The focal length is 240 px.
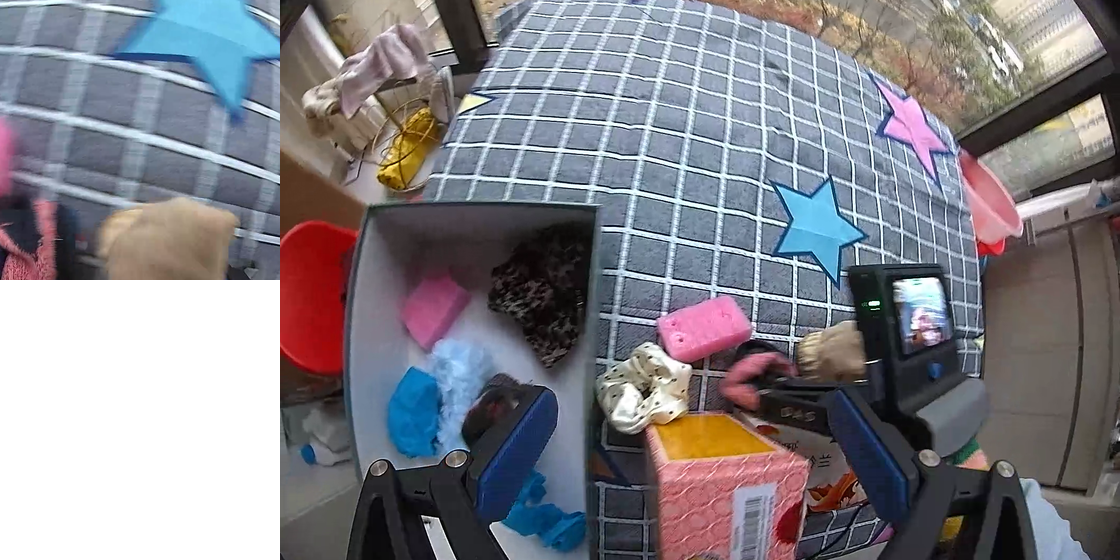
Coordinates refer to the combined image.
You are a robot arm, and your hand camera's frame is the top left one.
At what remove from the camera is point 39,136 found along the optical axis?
0.129 m

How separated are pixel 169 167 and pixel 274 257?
0.335 feet

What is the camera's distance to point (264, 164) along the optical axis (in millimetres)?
136

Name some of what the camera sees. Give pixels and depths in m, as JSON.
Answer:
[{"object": "beige cloth", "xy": [169, 267], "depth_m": 0.075}]

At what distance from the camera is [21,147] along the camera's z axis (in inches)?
5.03

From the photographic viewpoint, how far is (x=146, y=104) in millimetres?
134

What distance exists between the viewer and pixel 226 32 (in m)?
0.142

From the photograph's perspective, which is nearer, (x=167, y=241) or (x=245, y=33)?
(x=167, y=241)

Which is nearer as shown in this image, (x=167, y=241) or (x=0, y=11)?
(x=167, y=241)

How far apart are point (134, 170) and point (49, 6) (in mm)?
124

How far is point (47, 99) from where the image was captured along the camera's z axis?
13.1 centimetres

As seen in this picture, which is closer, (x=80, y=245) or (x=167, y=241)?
(x=167, y=241)

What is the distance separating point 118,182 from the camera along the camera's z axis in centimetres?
13.0

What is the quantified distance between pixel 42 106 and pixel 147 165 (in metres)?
0.071

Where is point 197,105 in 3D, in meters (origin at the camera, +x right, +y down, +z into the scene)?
(0.034, -0.021, 0.136)

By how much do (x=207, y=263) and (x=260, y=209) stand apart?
3.15 inches

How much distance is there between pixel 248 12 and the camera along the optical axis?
0.474 ft

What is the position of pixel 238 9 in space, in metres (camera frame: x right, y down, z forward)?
(0.075, -0.097, 0.144)
